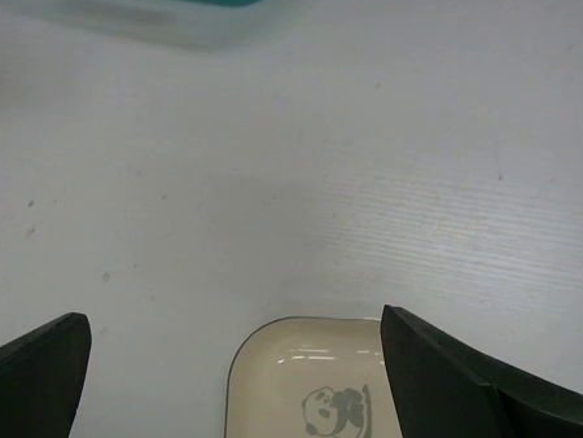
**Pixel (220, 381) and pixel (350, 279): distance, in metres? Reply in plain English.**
Pixel (220, 381) and pixel (350, 279) sit about 0.13 m from each other.

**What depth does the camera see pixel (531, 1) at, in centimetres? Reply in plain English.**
In camera coordinates, pixel (531, 1) has a depth of 45 cm.

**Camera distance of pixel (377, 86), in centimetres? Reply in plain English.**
The range from the camera to pixel (377, 86) is 44 cm.

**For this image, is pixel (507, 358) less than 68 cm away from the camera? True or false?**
True

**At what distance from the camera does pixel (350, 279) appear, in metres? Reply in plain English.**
Seen from the camera, pixel (350, 279) lies at a depth of 0.39 m.

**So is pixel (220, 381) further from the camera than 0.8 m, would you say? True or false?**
False

